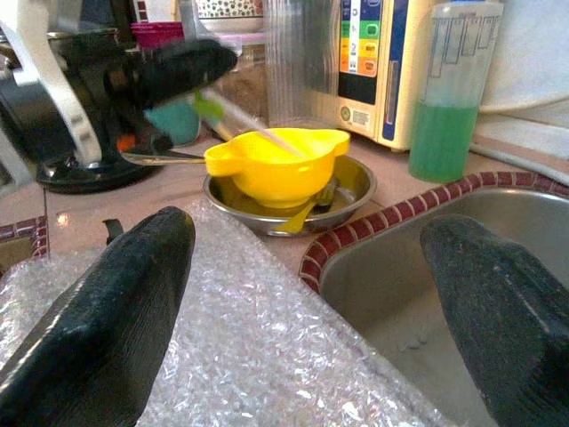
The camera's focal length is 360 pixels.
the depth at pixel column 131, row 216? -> 352 mm.
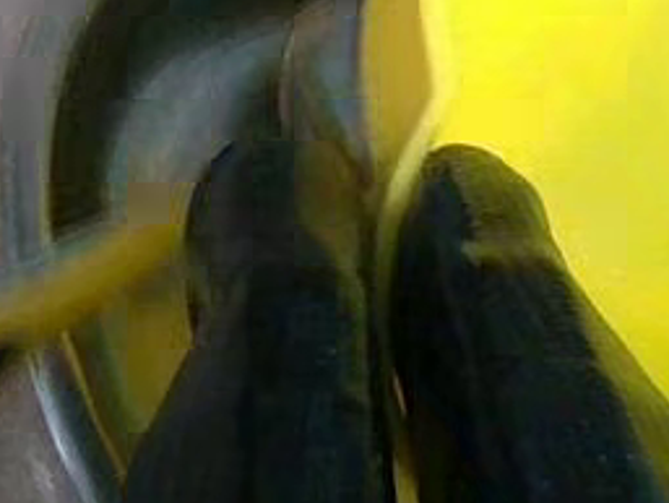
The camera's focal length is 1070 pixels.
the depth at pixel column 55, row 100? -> 153 mm.
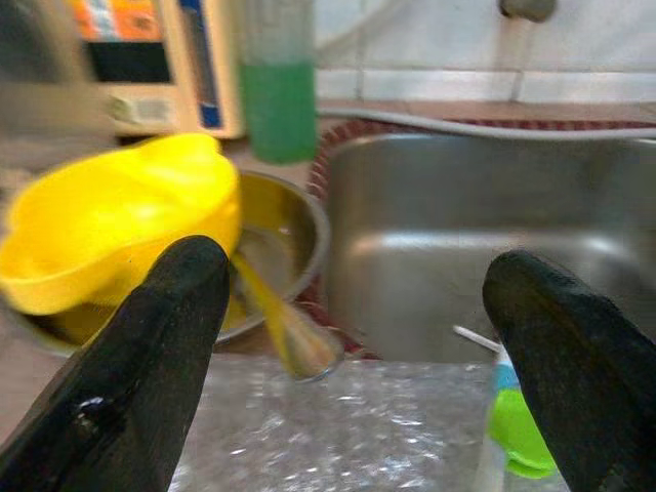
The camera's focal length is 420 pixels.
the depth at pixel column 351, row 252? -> 454 mm.
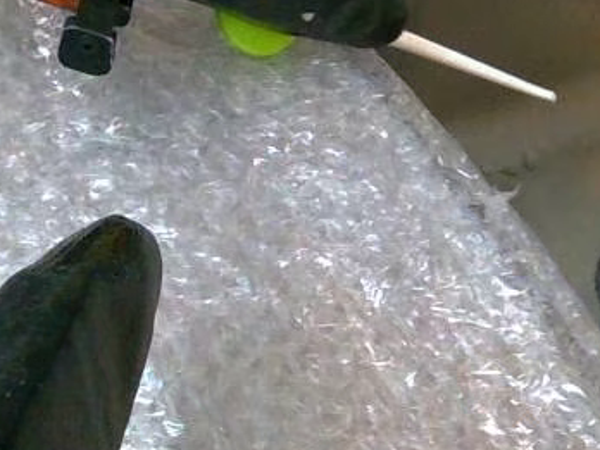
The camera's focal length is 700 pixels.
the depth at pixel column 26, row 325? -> 70 mm.
